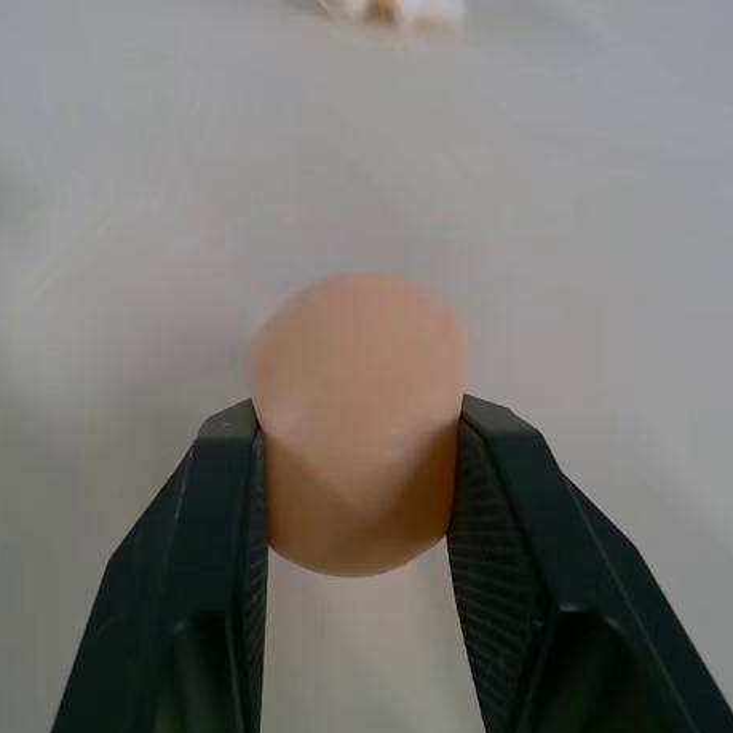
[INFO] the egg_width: 2.5 centimeters
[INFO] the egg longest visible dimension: 4.3 centimeters
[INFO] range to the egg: 7.9 centimeters
